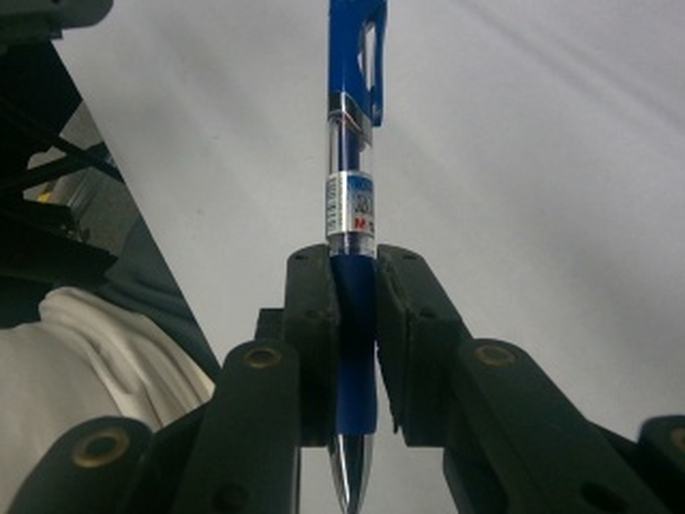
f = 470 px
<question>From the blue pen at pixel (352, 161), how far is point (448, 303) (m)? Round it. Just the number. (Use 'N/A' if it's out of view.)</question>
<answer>0.04</answer>
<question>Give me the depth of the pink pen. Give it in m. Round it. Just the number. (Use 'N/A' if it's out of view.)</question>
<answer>N/A</answer>
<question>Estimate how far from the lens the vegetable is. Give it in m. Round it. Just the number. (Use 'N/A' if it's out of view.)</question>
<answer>N/A</answer>
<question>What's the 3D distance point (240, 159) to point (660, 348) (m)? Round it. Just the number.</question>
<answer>0.20</answer>
